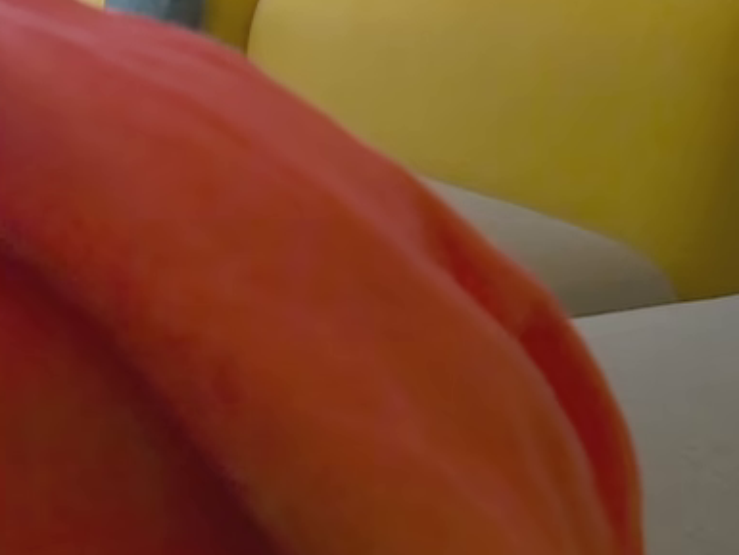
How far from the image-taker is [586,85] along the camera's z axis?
121.2 centimetres

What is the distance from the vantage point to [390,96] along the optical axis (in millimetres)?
1501

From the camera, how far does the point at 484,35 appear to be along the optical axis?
134.8 cm

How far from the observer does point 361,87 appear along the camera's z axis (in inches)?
61.33

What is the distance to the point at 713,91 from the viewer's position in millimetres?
1091

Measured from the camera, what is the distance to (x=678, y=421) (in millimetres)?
698

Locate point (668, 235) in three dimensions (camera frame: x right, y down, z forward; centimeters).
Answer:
(31.1, -4.9, 113.0)

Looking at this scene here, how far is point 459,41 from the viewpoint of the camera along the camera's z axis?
1.385m

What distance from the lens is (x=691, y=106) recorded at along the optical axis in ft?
3.622

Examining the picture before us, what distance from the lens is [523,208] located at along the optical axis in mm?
1274
